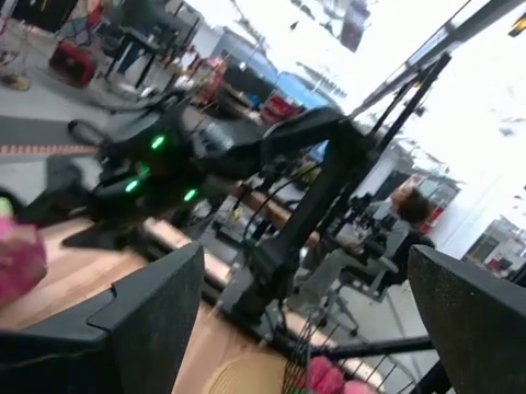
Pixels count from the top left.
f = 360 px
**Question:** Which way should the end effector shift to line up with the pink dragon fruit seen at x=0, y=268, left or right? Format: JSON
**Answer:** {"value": "left"}

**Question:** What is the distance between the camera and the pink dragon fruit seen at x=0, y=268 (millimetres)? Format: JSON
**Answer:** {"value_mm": 375}

